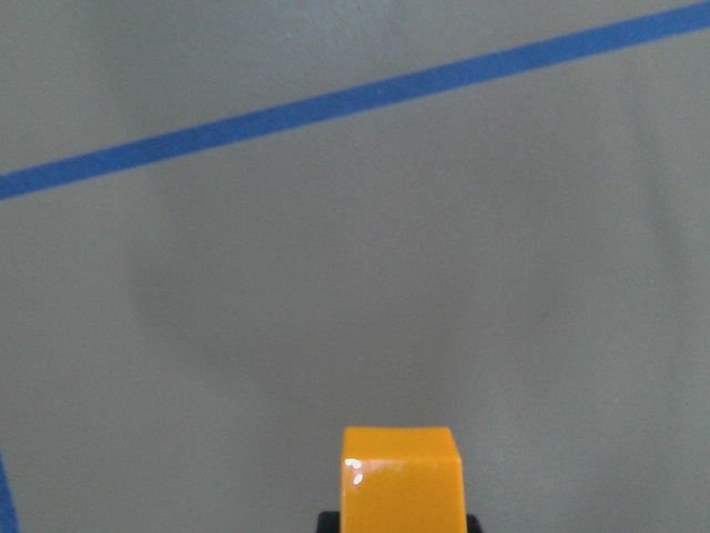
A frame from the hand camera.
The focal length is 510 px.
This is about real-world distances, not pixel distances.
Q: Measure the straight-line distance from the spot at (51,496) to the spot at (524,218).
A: 228 mm
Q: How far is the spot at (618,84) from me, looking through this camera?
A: 200 mm
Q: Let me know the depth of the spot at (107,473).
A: 215 mm
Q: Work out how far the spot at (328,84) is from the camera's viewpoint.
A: 203 mm
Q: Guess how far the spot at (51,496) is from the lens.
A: 216 mm
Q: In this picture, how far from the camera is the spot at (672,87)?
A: 200 mm
